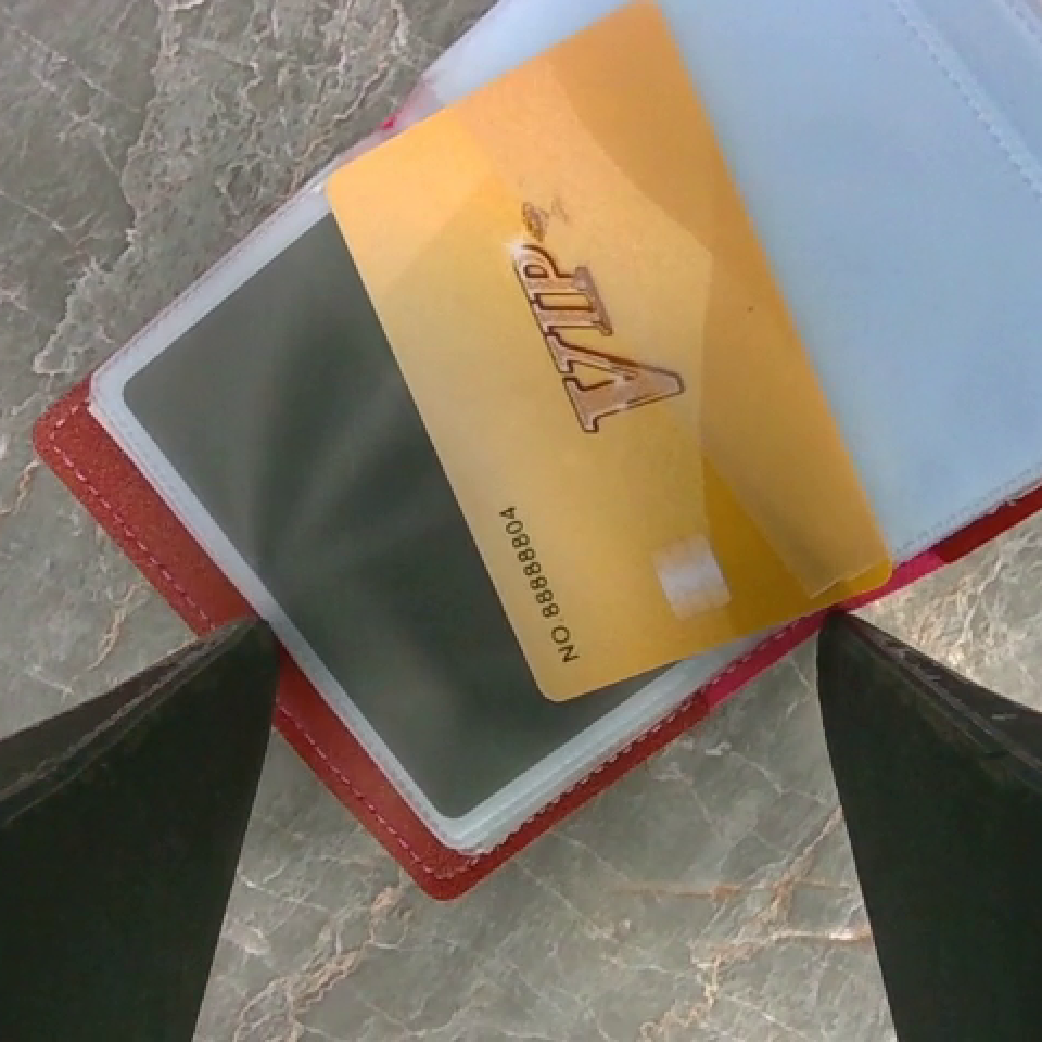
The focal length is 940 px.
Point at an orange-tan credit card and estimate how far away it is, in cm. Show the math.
Pixel: (563, 265)
Opposite edges: (487, 87), (722, 641)
Size in pixels = √((722 - 487)² + (641 - 87)²) = 602 px
Actual size ≈ 8.3 cm
Distance from the camera = focal length · actual size / size in pixels = 940 · 8.3 / 602 = 13.0 cm
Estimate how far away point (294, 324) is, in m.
0.136
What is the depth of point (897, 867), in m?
0.115
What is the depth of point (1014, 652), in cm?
15.7
